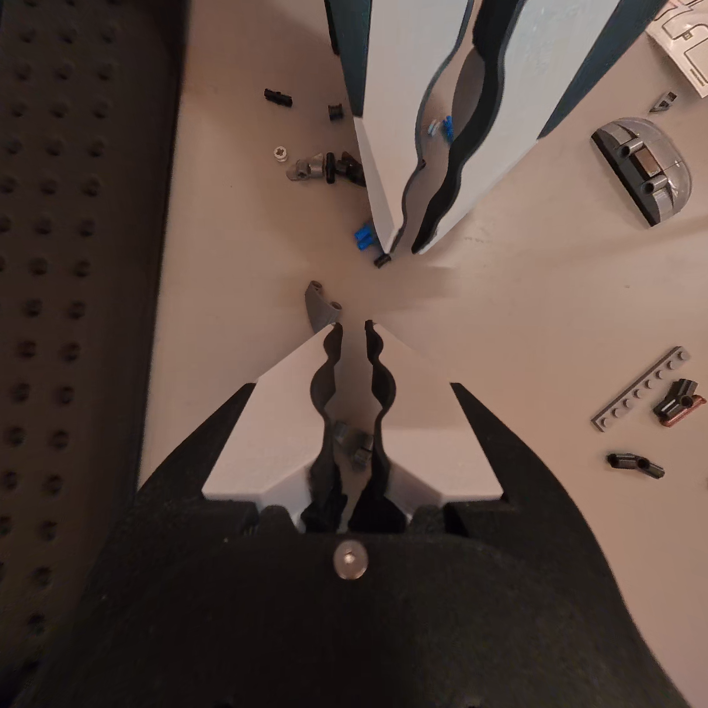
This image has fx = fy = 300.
How far off is the surface at column 29, row 104 from whoever took this picture? Use a full sentence. -> From the lens, the surface at column 29, row 104 is about 162 millimeters away.
Could you estimate how far the surface at column 49, row 306 is from the camera? Use a full sentence. -> From where the picture was taken, the surface at column 49, row 306 is about 153 millimeters away.
At what distance from the camera does the blue pins near column 363, row 237 appear? Use a full sentence. -> The blue pins near column 363, row 237 sit 170 millimeters from the camera.
Farther one, the surface at column 580, row 19 or the surface at column 202, row 177? Use a full sentence. -> Of the surface at column 580, row 19 and the surface at column 202, row 177, the more remote from the camera is the surface at column 202, row 177.
What's the distance to the surface at column 610, row 527 from the camera position? Use a full sentence. -> The scene depth at the surface at column 610, row 527 is 160 millimeters.
Let me know the depth of the surface at column 686, row 546. Use a full sentence. -> The surface at column 686, row 546 is at a depth of 159 millimeters.
